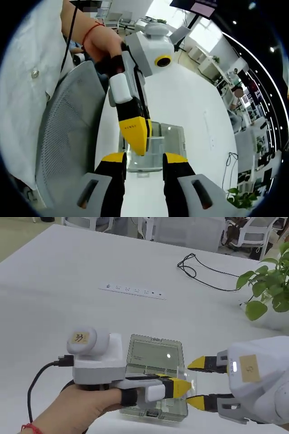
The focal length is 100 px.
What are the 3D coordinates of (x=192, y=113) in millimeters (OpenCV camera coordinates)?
(269, 17, 491)

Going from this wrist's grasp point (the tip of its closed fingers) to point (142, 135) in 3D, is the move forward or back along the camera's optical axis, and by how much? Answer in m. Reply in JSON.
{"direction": "back", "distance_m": 0.019}

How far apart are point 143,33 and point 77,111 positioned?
0.790 ft

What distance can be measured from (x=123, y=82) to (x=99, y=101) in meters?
0.259

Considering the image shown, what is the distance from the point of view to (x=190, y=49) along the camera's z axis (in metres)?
3.860

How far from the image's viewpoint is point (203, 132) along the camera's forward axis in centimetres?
45.6

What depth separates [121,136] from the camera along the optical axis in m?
0.296

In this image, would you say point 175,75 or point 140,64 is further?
point 175,75

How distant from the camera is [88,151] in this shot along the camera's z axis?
237mm

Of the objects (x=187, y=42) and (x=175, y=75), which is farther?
(x=187, y=42)

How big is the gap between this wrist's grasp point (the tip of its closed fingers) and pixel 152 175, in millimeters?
209

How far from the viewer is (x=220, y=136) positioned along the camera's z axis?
0.522 meters

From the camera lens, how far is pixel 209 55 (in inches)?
148.19

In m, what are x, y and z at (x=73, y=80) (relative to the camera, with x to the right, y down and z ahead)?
(-0.179, -0.077, 0.183)

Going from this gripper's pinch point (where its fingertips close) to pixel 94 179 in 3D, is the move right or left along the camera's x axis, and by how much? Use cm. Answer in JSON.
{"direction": "left", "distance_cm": 4.0}

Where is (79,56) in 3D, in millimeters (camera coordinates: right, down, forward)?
(-591, -490, 607)

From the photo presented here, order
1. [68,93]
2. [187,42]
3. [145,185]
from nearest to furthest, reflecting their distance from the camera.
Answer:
[68,93] < [145,185] < [187,42]

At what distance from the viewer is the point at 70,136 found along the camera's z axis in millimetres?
182

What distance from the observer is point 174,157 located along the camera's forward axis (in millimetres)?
91

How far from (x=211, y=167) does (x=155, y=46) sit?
596 mm

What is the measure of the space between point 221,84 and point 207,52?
7.315 feet

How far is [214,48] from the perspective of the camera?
336.0 centimetres

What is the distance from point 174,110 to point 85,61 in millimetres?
410

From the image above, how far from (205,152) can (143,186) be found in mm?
365

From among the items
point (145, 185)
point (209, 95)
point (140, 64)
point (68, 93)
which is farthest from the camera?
point (209, 95)

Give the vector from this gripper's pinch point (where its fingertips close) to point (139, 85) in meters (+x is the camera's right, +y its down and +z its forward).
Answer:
(-0.012, -0.103, 0.025)

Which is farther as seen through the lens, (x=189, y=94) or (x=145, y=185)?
(x=189, y=94)
